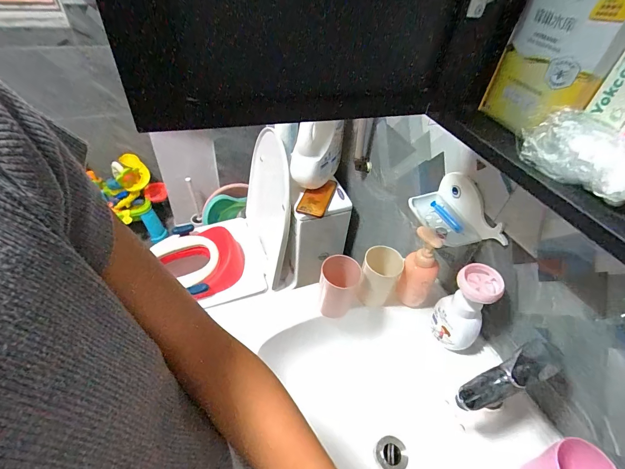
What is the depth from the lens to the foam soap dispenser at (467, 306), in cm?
54.8
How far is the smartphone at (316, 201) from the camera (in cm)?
89.5
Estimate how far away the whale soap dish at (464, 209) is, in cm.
55.8
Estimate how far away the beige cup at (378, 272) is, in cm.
62.7
